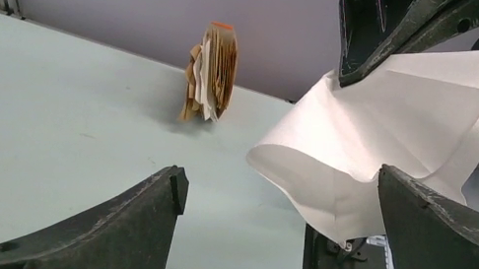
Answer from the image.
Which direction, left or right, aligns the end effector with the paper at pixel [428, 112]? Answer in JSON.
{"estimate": "right"}
